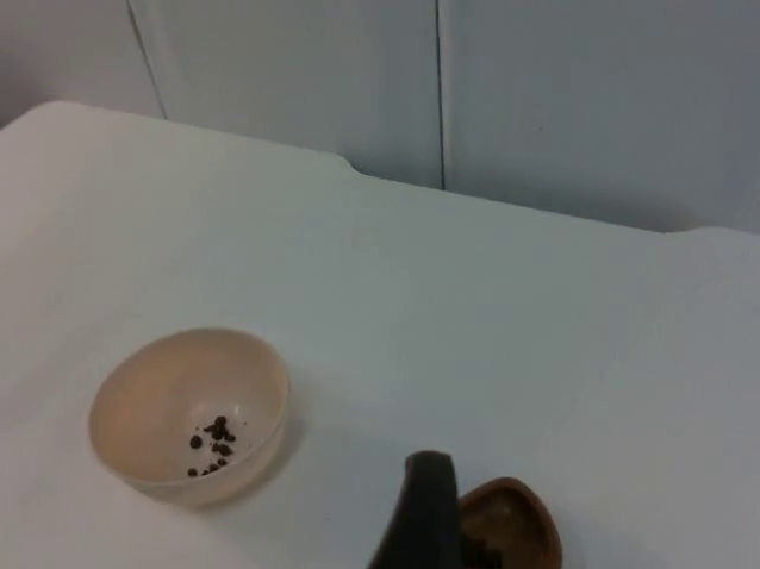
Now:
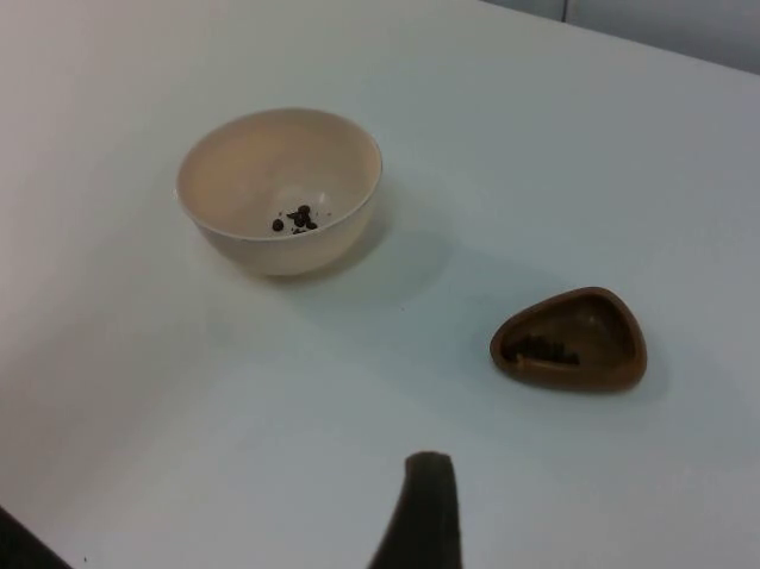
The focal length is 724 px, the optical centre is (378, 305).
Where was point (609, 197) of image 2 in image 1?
[506, 368]
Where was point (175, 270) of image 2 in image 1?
[96, 509]
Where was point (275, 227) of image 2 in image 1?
[194, 445]
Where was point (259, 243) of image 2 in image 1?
[176, 488]
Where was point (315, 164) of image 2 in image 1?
[226, 377]
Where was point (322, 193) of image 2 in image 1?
[235, 405]
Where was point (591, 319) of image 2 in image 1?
[506, 510]
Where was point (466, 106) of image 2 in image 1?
[365, 287]
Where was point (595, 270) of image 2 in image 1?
[504, 450]
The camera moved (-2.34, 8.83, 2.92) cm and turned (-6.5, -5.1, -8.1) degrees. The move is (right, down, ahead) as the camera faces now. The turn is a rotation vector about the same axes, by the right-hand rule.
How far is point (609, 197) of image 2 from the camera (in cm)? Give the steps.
Same point in image 1: (506, 368)
Lens distortion: small
Without the rotation = (506, 368) rotated by (6.5, 5.1, 8.1) degrees = (568, 309)
Shift in y = 309 - 197 = 112 px
Pixels from centre = 309 - 305 = 4 px
Depth = (focal length * move down - pixels from centre * move ahead) / shift = (724 * 8.83 - 4 * 2.92) / 112 = (6392.92 - 11.68) / 112 = 6381.24 / 112 = 57.0 cm
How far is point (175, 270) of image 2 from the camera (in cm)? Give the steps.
Same point in image 1: (96, 509)
Lens distortion: small
Without the rotation = (96, 509) rotated by (6.5, 5.1, 8.1) degrees = (154, 383)
Shift in y = 383 - 270 = 113 px
Pixels from centre = 383 - 305 = 78 px
Depth = (focal length * move down - pixels from centre * move ahead) / shift = (724 * 8.83 - 78 * 2.92) / 113 = (6392.92 - 227.76) / 113 = 6165.16 / 113 = 54.6 cm
